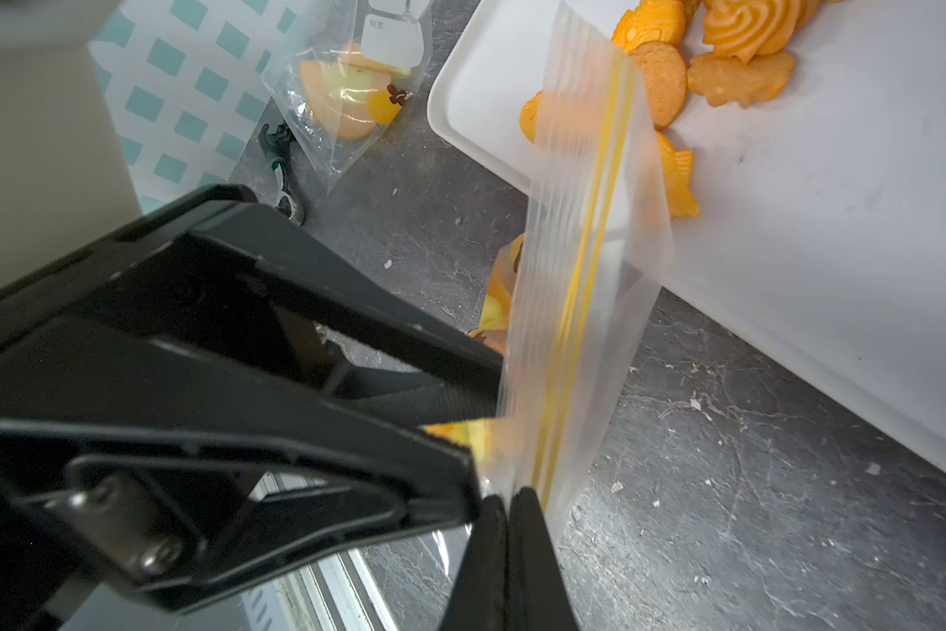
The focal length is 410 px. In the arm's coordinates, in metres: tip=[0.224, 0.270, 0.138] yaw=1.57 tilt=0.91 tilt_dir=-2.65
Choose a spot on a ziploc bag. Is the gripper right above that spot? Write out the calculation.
Ziploc bag: at (343, 72)
Going straight down, the gripper lands at: (505, 528)
Offset right in the image ≈ -0.175 m
Offset up in the image ≈ 0.259 m
Image right, in the arm's axes = (cos(yaw), sin(yaw)) = (cos(1.57), sin(1.57)) = (0.001, 1.000)
Image up, in the arm's axes = (-sin(yaw), cos(yaw)) = (-1.000, 0.001)
Move = offset right × image right + offset up × image up = -0.175 × (0.001, 1.000) + 0.259 × (-1.000, 0.001) = (-0.259, -0.175) m
New position = tip + move = (0.224, 0.270) + (-0.259, -0.175) = (-0.035, 0.095) m
Distance to move = √((-0.259)² + (-0.175)²) = 0.313 m
Lined up (within 0.02 m)? 0.313 ≥ 0.02, so no
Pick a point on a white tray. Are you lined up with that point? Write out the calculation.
White tray: at (888, 246)
Going straight down, the gripper lands at: (505, 528)
Offset right in the image ≈ 0.109 m
Offset up in the image ≈ 0.089 m
Image right, in the arm's axes = (cos(yaw), sin(yaw)) = (cos(1.57), sin(1.57)) = (0.001, 1.000)
Image up, in the arm's axes = (-sin(yaw), cos(yaw)) = (-1.000, 0.001)
Move = offset right × image right + offset up × image up = 0.109 × (0.001, 1.000) + 0.089 × (-1.000, 0.001) = (-0.089, 0.109) m
New position = tip + move = (0.224, 0.270) + (-0.089, 0.109) = (0.135, 0.379) m
Distance to move = √((-0.089)² + 0.109²) = 0.141 m
Lined up (within 0.02 m)? 0.141 ≥ 0.02, so no
